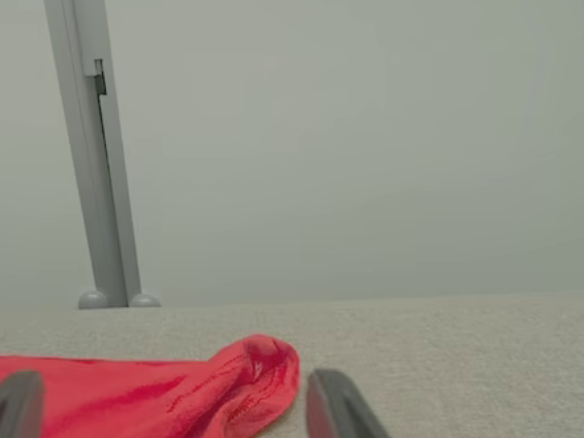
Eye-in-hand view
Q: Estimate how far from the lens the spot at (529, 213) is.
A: The camera is 73.6 cm from the spot at (529, 213).
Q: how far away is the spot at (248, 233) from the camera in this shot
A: It's 73.3 cm away.
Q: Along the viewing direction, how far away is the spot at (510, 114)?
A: Maybe 70.3 cm.
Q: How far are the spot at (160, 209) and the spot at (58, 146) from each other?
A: About 13.3 cm, straight-line.
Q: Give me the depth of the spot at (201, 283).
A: It's roughly 75.2 cm from the lens.
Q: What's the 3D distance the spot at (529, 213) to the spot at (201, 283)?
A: Looks like 35.0 cm.
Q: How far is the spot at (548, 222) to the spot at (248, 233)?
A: Straight line: 30.8 cm.
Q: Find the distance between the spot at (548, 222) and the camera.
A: Its depth is about 74.0 cm.
